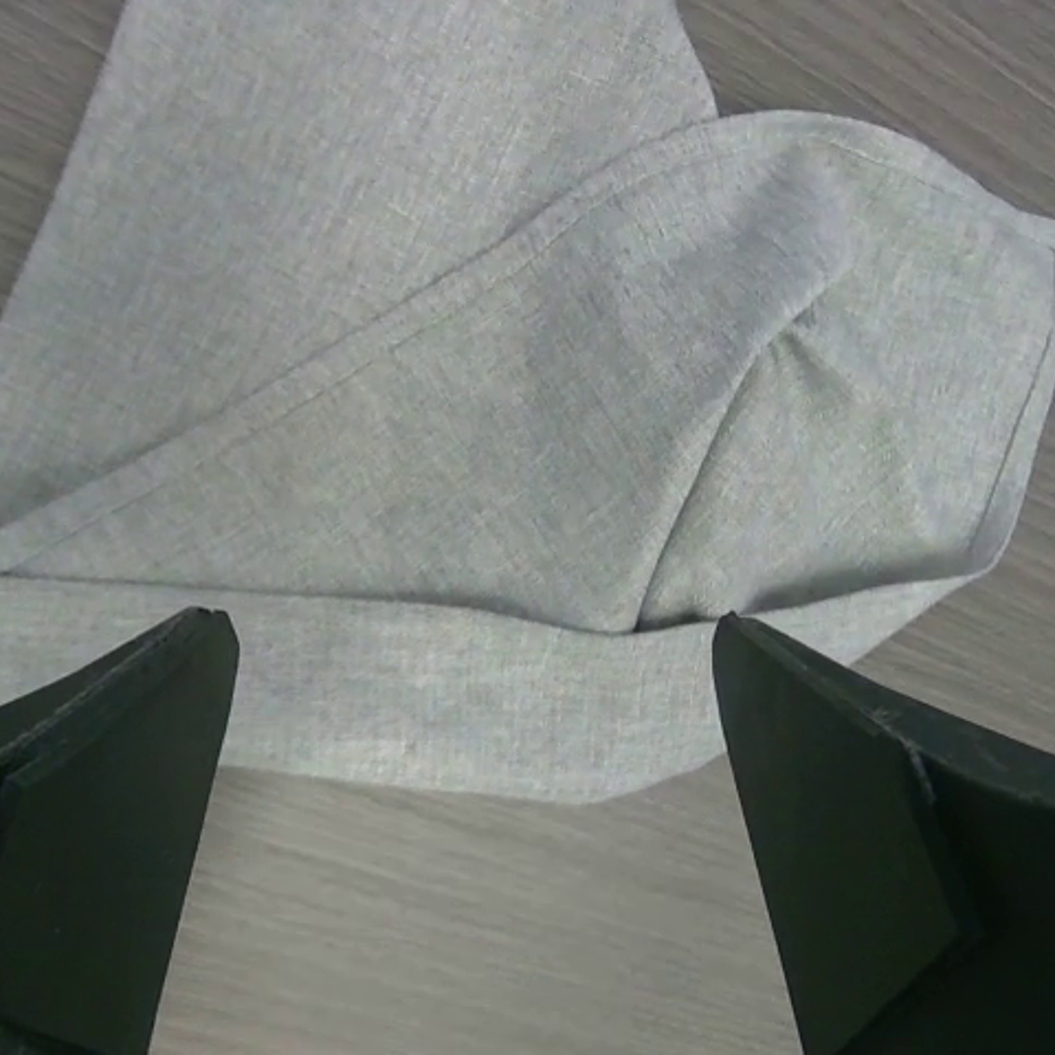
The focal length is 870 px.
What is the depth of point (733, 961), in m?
0.312
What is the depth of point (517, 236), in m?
0.277
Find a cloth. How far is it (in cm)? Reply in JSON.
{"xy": [473, 363], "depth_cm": 27.7}
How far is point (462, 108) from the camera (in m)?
0.271
